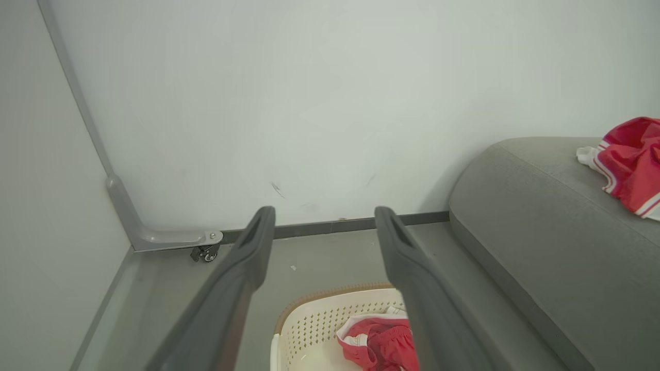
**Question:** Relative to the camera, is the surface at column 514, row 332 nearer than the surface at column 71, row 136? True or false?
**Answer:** False.

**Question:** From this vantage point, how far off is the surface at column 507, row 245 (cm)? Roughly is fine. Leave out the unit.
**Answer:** 56

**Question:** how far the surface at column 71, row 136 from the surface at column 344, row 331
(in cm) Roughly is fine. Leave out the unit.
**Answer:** 59

